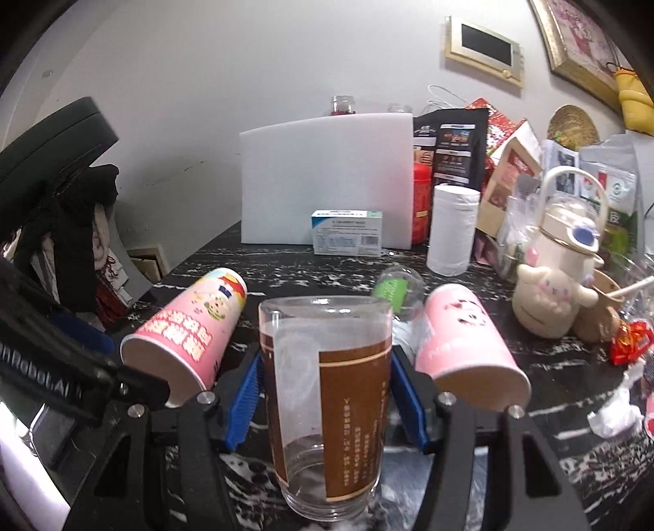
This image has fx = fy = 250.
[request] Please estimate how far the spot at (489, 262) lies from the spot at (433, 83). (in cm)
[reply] It's about 46.6 cm.
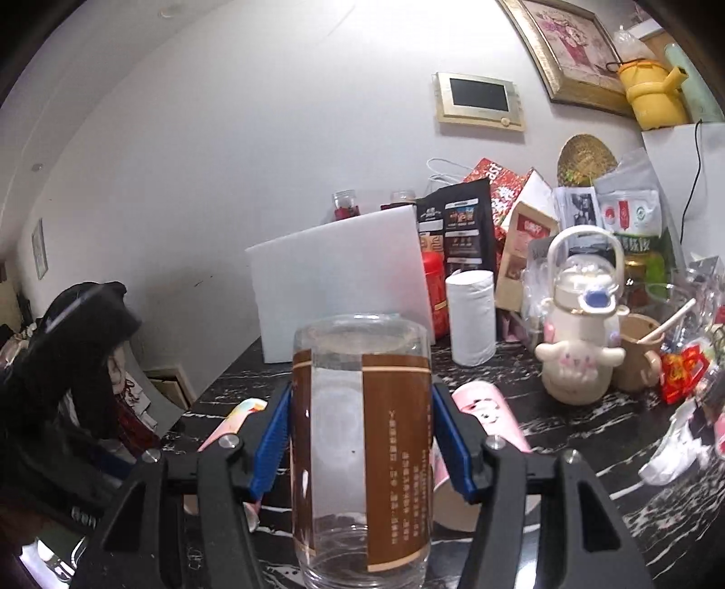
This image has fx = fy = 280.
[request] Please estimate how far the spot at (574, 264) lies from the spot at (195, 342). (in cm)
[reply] It's about 104.4 cm.
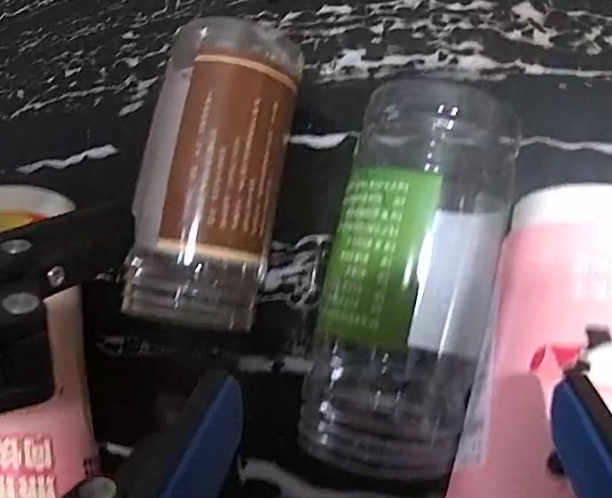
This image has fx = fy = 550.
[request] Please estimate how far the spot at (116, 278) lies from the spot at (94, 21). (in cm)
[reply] It's about 17.3 cm.
